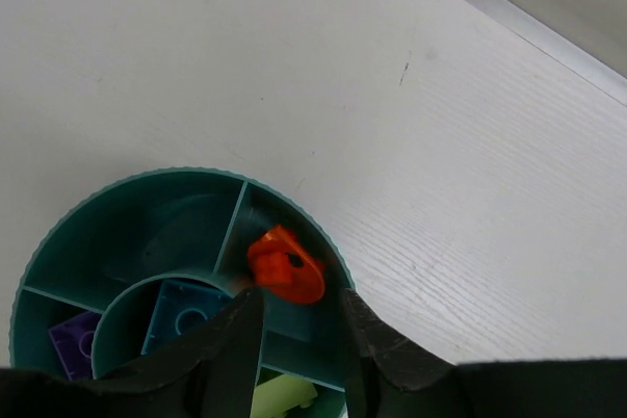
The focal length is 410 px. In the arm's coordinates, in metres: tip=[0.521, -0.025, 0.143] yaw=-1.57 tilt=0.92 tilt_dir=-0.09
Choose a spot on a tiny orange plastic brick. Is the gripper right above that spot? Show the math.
Tiny orange plastic brick: pixel (283, 267)
Going straight down, the gripper lands at: (289, 287)
Offset right in the picture ~ -0.002 m
Offset up in the picture ~ 0.010 m
Picture right, in the arm's axes = (cos(yaw), sin(yaw)) = (cos(-1.57), sin(-1.57)) = (0.001, -1.000)
Picture up, in the arm's axes = (-sin(yaw), cos(yaw)) = (1.000, 0.001)
Move = offset right * picture right + offset up * picture up = -0.002 * (0.001, -1.000) + 0.010 * (1.000, 0.001) = (0.010, 0.002) m
Goal = tip + move = (0.521, -0.025) + (0.010, 0.002) = (0.531, -0.023) m
Length of the move = sqrt(0.010**2 + 0.002**2) = 0.010 m
Lined up (within 0.02 m)? 0.010 < 0.02, so yes
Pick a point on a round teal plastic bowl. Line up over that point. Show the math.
Round teal plastic bowl: pixel (183, 225)
Going straight down, the gripper lands at: (289, 287)
Offset right in the picture ~ -0.060 m
Offset up in the picture ~ 0.036 m
Picture right, in the arm's axes = (cos(yaw), sin(yaw)) = (cos(-1.57), sin(-1.57)) = (0.001, -1.000)
Picture up, in the arm's axes = (-sin(yaw), cos(yaw)) = (1.000, 0.001)
Move = offset right * picture right + offset up * picture up = -0.060 * (0.001, -1.000) + 0.036 * (1.000, 0.001) = (0.036, 0.060) m
Goal = tip + move = (0.521, -0.025) + (0.036, 0.060) = (0.557, 0.035) m
Length of the move = sqrt(0.036**2 + 0.060**2) = 0.070 m
Already lined up (within 0.02 m)? 0.070 >= 0.02, so no
